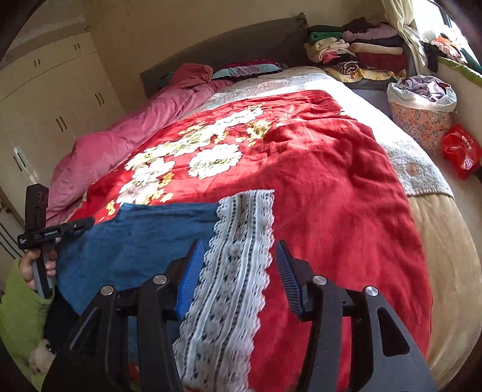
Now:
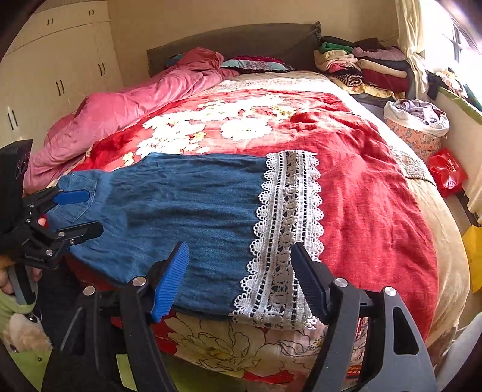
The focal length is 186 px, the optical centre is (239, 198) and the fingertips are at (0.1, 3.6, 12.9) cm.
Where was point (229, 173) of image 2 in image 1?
[180, 227]
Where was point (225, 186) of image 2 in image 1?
[175, 243]
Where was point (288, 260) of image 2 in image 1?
[216, 332]
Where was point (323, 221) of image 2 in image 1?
[267, 291]
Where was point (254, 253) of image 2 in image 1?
[186, 315]
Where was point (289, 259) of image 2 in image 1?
[217, 331]
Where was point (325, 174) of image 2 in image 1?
[286, 224]
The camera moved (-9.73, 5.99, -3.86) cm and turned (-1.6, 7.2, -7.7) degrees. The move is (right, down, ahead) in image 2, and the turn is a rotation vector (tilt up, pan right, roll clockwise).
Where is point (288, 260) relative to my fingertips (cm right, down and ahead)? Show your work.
Same point in image 1: (216, 332)
Lens distortion: too large to triangulate
Depth ~ 14.4 cm
Right of the camera ~ 4.1 cm
Down from the camera ~ 5.1 cm
Offset = (right, down, depth) - fingertips = (4.1, 5.1, 14.4) - (0.1, 3.6, 12.9) = (4.0, 1.5, 1.5) cm
Is that point where the fingertips would close? maybe
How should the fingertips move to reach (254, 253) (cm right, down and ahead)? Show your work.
Same point in image 1: (186, 315)
Lens distortion: too large to triangulate
Depth ~ 16.7 cm
Right of the camera ~ 1.4 cm
Down from the camera ~ 5.1 cm
Offset = (right, down, depth) - fingertips = (1.4, 5.1, 16.7) - (0.1, 3.6, 12.9) = (1.3, 1.5, 3.8) cm
Is that point where the fingertips would close? no
